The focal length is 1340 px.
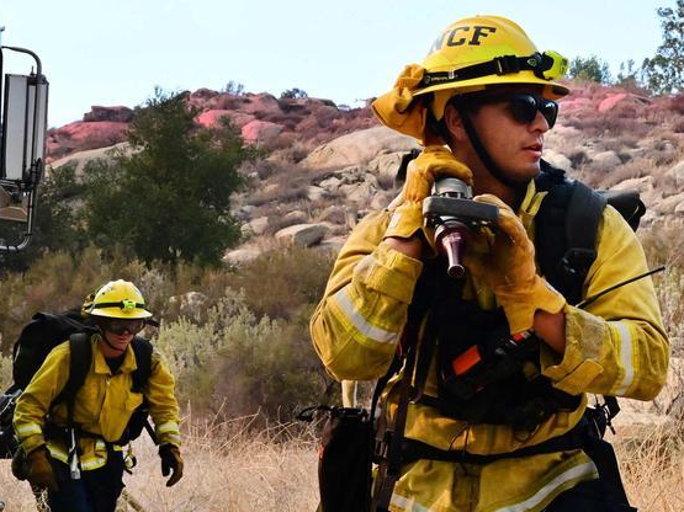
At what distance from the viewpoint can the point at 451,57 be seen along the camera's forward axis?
121 inches

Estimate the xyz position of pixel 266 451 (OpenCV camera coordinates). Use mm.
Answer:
(-562, 1462, 10034)

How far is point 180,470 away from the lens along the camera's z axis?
7.01 metres

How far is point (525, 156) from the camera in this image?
305 cm

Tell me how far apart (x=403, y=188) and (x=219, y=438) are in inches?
343

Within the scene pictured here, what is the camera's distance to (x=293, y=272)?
2014 centimetres

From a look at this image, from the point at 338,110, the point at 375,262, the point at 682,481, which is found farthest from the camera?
the point at 338,110

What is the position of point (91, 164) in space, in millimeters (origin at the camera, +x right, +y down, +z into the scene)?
(-6672, -2444, 36283)

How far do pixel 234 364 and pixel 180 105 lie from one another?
16714mm

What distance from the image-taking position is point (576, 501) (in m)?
2.88

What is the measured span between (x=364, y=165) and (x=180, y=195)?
1627 centimetres

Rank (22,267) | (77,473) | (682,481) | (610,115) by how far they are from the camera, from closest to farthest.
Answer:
1. (682,481)
2. (77,473)
3. (22,267)
4. (610,115)

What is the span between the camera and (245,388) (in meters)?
13.6

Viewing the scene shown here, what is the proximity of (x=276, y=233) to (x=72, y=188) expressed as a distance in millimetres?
6252

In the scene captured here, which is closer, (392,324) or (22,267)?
(392,324)

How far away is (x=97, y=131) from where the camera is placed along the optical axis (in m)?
60.1

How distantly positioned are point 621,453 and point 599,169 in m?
29.9

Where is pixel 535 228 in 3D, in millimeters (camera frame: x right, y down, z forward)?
(445, -64, 3072)

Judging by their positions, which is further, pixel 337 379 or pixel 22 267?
pixel 22 267

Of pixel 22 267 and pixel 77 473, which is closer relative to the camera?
pixel 77 473

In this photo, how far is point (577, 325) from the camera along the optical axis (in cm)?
270

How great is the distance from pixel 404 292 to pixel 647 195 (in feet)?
90.7

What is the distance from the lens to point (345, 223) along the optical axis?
3526 centimetres
